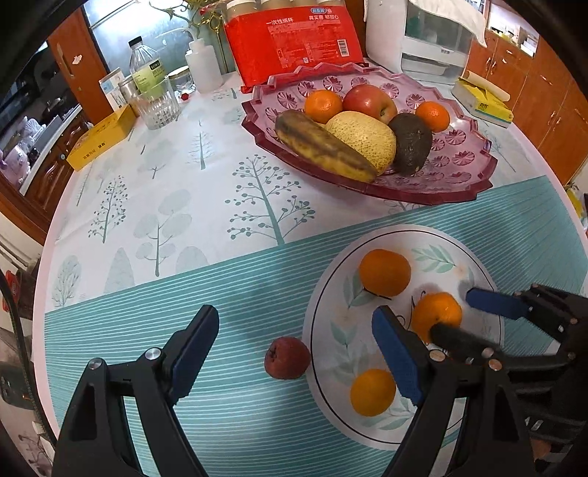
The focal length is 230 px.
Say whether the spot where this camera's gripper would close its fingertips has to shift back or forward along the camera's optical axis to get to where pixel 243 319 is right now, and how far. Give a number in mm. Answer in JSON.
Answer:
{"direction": "forward", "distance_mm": 42}

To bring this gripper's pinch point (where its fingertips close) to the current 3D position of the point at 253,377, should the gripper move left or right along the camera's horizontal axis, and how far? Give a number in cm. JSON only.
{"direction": "left", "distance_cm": 2.9}

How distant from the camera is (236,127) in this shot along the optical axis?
0.286m

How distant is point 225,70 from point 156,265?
1.738 feet

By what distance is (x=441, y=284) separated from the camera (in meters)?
0.169

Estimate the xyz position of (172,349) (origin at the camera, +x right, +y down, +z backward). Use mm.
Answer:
(-47, 40, -74)

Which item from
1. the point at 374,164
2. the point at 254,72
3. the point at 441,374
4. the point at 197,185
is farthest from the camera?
the point at 254,72

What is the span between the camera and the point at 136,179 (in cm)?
26.3

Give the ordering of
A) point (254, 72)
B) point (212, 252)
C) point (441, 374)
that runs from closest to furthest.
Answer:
point (441, 374) < point (212, 252) < point (254, 72)

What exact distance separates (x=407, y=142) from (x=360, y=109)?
0.072 meters

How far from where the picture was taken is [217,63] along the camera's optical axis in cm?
33.4

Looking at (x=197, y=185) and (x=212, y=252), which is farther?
(x=197, y=185)

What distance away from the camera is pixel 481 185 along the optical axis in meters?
0.131

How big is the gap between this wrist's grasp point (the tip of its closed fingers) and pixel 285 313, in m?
0.045

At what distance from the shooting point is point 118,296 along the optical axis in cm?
18.6

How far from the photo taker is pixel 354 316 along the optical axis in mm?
166

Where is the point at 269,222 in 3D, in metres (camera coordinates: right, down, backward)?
(-0.021, -0.025, -0.209)

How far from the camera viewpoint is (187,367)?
0.073 meters

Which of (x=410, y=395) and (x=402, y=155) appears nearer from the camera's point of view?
(x=410, y=395)

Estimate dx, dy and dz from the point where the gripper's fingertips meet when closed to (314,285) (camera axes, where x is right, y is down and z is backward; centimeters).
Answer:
(1.8, -0.5, -5.0)

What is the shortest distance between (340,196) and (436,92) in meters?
0.226

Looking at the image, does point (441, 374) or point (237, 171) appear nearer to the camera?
point (441, 374)

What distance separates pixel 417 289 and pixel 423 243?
0.154 feet

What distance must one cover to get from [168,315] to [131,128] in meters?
0.443

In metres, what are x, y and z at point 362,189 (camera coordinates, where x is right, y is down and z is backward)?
(0.042, -0.036, -0.130)

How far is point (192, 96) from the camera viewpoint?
37.4 centimetres

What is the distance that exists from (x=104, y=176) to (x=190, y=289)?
315mm
